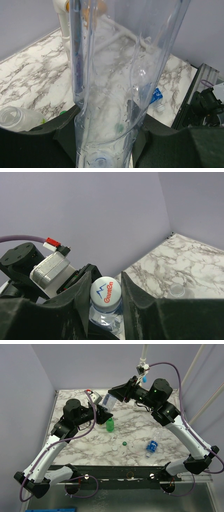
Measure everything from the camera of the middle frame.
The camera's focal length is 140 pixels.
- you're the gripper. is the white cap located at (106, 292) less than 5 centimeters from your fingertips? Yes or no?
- Yes
